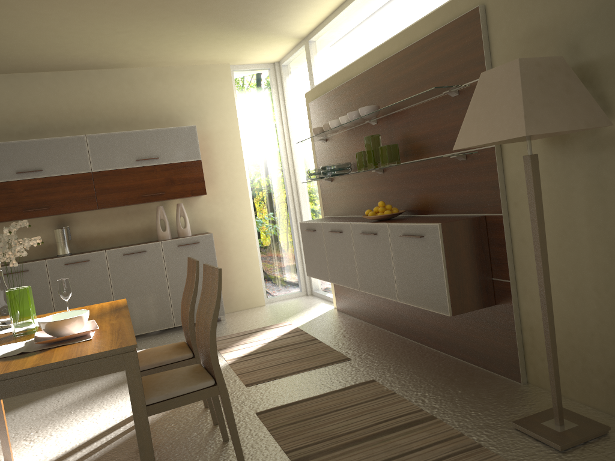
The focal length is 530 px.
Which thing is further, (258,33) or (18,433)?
(258,33)

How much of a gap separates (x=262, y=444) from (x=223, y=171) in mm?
4051

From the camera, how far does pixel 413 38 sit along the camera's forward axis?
3777 mm

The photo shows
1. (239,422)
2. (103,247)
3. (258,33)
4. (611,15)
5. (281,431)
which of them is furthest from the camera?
(103,247)

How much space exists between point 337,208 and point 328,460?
3051 millimetres

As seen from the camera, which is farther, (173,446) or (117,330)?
(173,446)

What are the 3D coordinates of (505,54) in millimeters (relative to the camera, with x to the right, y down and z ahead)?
(1110, -988, 2987)

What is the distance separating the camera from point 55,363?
2.18m

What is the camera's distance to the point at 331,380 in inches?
148

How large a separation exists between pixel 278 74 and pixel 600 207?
4858 mm

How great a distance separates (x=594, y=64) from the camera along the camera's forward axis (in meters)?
2.48

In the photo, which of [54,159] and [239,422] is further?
[54,159]

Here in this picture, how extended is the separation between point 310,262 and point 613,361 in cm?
311

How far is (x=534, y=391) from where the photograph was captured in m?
3.11

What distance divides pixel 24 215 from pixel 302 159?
3.10 metres

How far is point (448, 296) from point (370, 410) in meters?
0.82

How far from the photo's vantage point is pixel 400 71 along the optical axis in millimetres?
3927

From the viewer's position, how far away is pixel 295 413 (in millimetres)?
3251

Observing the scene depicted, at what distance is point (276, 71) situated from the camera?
22.0 feet

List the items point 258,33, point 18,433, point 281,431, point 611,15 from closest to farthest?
point 611,15, point 281,431, point 18,433, point 258,33

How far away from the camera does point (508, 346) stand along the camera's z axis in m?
3.28

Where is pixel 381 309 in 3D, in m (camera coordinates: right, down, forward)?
(0.67, 0.71, 4.81)

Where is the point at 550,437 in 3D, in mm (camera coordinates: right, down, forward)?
(1144, 974, 2508)
